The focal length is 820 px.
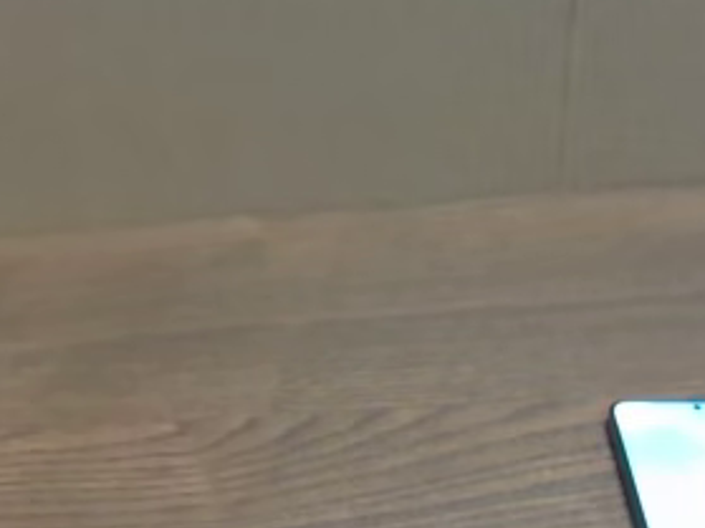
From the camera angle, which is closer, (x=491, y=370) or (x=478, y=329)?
(x=491, y=370)

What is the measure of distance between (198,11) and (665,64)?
31.7 cm

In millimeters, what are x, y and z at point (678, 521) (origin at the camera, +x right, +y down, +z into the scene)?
(120, 96, 308)

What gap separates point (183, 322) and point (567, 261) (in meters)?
0.237

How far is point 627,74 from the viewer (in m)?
0.587

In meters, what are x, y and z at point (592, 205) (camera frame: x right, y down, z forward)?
(0.164, -0.039, 0.591)

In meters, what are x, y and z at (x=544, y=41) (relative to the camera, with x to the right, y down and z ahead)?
(0.126, -0.147, 0.574)

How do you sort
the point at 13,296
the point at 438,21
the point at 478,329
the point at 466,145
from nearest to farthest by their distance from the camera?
the point at 478,329 → the point at 13,296 → the point at 438,21 → the point at 466,145

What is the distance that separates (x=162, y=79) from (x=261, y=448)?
0.990 ft

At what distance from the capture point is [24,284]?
531 millimetres

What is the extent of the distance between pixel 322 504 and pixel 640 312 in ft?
0.724

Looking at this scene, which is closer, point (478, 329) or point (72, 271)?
point (478, 329)

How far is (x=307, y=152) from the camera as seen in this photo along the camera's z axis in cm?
59.6

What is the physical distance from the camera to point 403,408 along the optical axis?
39.5 cm

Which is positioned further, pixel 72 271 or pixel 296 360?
pixel 72 271

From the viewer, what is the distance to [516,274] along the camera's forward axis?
50.6 cm

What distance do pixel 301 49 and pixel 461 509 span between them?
0.346m

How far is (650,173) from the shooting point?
61.8cm

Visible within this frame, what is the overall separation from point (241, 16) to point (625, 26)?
25.5 centimetres

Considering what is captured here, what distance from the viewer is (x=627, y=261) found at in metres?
0.515

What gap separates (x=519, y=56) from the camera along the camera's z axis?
57.7 centimetres

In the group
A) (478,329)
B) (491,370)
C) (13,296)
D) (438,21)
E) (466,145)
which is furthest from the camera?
(466,145)

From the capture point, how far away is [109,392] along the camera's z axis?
416 mm
